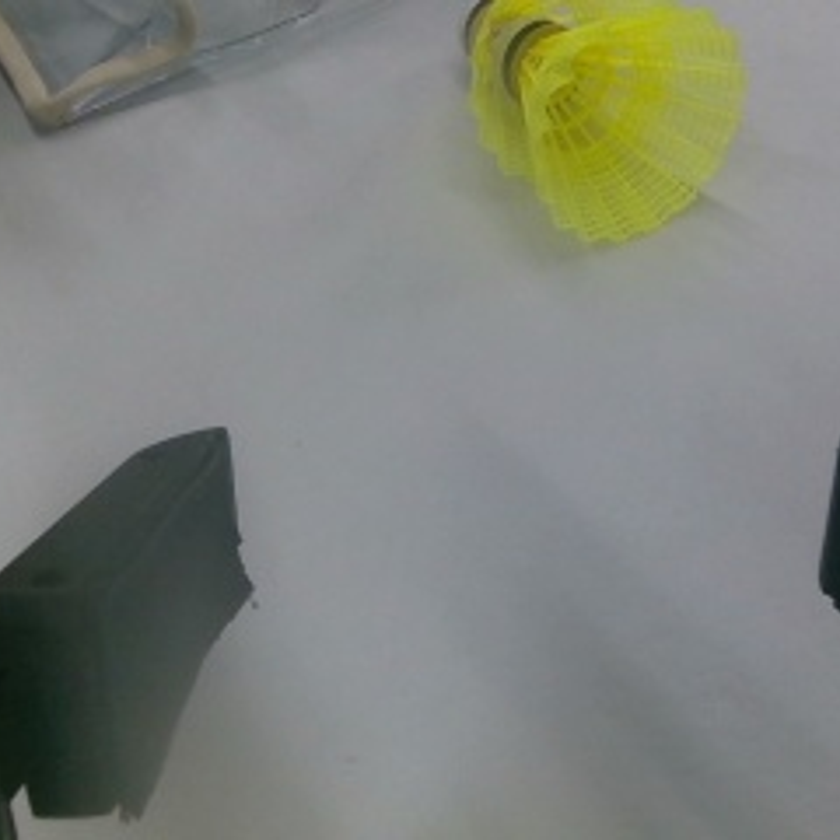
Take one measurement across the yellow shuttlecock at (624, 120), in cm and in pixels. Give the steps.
Physical span ~ 7.4 cm
Edges: (481, 120), (736, 120)
Span in pixels = 736 - 481 = 255 px
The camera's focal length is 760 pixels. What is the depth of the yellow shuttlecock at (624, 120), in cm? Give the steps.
Depth = focal length * physical span / span in pixels = 760 * 7.4 / 255 = 22.1 cm
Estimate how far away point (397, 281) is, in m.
0.23
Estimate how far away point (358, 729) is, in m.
0.16
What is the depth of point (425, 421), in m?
0.20
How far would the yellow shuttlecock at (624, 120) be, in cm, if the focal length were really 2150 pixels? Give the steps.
Depth = focal length * physical span / span in pixels = 2150 * 7.4 / 255 = 62.4 cm
